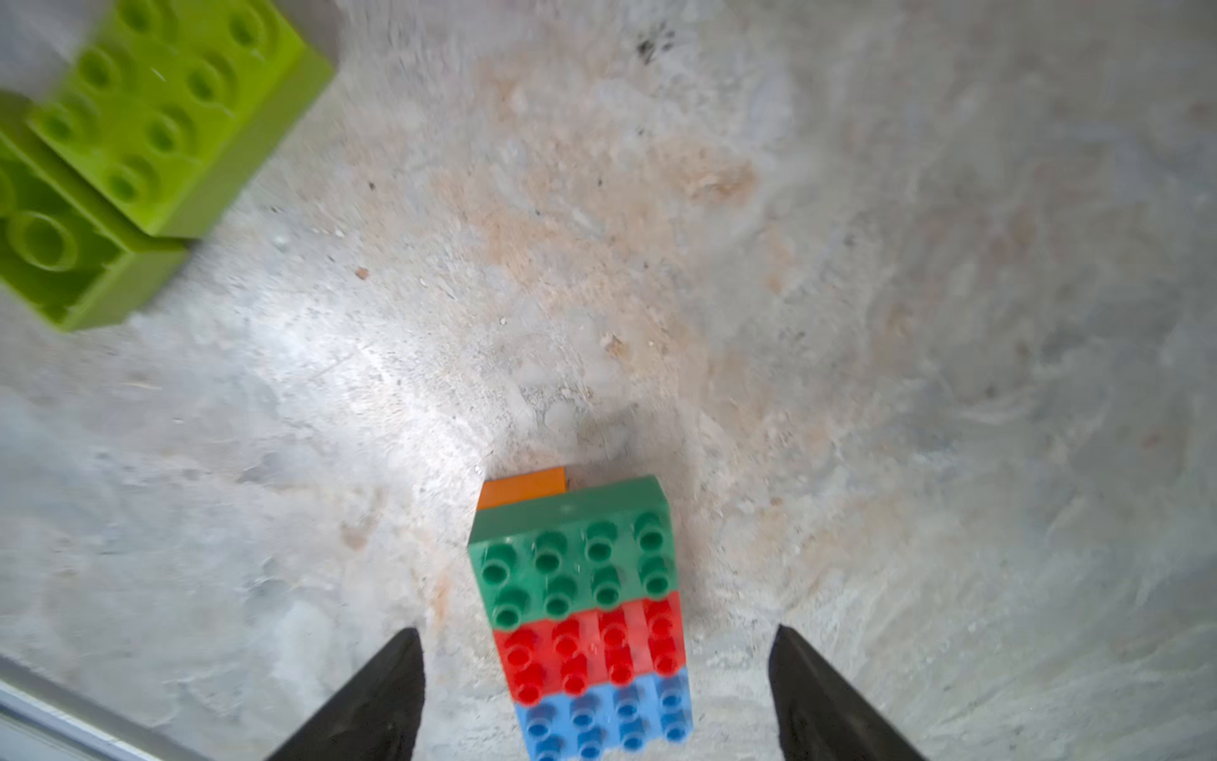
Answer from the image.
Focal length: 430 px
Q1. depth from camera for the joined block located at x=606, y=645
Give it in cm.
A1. 14.4 centimetres

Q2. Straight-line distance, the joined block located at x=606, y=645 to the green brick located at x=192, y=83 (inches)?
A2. 7.5 inches

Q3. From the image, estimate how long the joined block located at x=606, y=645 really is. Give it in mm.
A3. 62 millimetres

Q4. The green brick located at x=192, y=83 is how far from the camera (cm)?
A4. 11.1 centimetres

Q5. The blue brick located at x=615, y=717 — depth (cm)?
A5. 15.6 centimetres

